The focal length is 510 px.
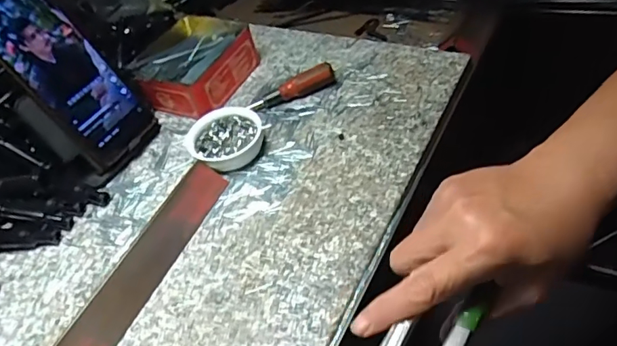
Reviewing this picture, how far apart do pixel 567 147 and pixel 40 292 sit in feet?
1.403

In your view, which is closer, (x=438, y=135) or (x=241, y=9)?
(x=438, y=135)

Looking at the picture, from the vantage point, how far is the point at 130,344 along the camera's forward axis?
392 millimetres

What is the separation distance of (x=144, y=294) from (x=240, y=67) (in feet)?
0.946

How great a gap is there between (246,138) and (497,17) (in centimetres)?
33.3

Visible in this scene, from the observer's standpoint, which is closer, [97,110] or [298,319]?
[298,319]

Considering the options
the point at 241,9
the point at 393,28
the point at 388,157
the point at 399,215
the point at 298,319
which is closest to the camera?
the point at 298,319

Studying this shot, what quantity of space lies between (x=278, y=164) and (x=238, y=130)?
58mm

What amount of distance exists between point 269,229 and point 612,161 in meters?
0.271

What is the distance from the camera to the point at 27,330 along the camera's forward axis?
0.422 metres

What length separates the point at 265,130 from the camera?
53.4 centimetres

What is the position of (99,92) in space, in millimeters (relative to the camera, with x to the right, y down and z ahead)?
(-202, -77, 514)

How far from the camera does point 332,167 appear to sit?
47.9 cm

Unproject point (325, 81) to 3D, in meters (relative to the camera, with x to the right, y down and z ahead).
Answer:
(0.019, -0.099, 0.556)

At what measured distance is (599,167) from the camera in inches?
10.46

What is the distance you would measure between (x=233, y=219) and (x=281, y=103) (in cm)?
16.0

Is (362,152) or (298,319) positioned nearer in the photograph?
(298,319)

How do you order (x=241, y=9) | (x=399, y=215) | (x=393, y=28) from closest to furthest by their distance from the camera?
1. (x=399, y=215)
2. (x=393, y=28)
3. (x=241, y=9)

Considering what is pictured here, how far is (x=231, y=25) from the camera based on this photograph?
0.625 metres

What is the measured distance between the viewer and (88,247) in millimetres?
472

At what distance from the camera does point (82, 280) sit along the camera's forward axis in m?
0.447

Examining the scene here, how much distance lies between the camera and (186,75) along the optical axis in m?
0.585

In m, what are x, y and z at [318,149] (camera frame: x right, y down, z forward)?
(0.011, -0.023, 0.502)
